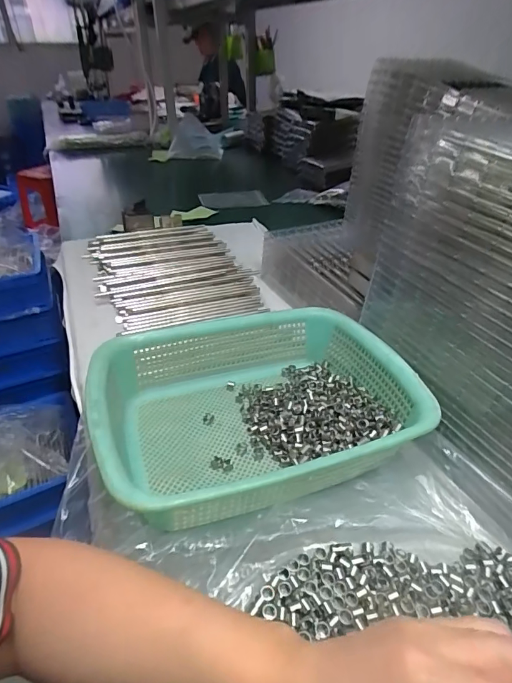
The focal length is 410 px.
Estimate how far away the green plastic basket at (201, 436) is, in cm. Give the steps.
Edges: (91, 449), (419, 376)
Actual size: about 33.7 cm
Size in the image = sqrt((419 - 91)^2 + (449 - 376)^2) = 336 px
Distance = focal length * actual size / size in the image = 410 * 33.7 / 336 = 41.1 cm
